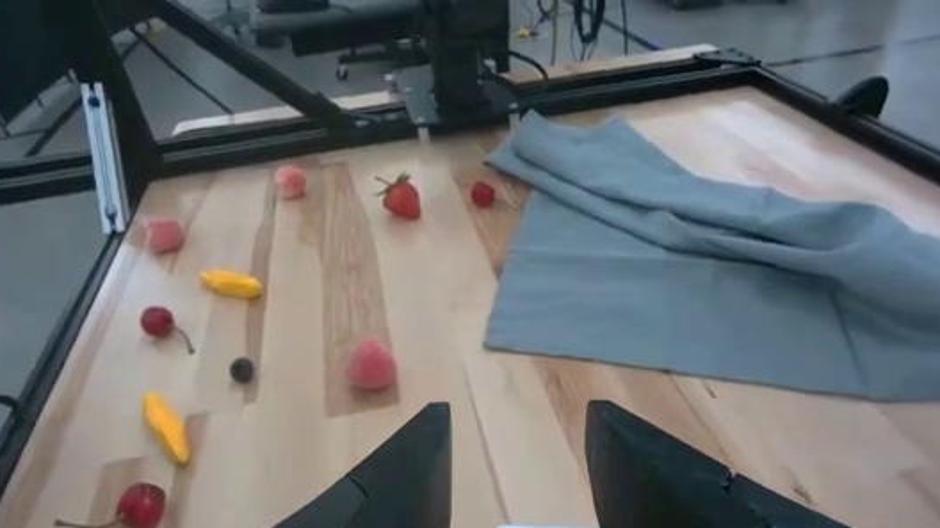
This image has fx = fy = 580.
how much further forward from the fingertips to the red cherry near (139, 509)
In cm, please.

The red cherry near (139, 509) is 14.5 cm ahead.

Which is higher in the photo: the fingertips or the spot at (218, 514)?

In the photo, the fingertips appear higher than the spot at (218, 514).

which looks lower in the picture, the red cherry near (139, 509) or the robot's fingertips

In the picture, the red cherry near (139, 509) appears lower than the robot's fingertips.

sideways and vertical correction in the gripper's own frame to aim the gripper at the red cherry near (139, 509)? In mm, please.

Move 177 mm left and 137 mm down.

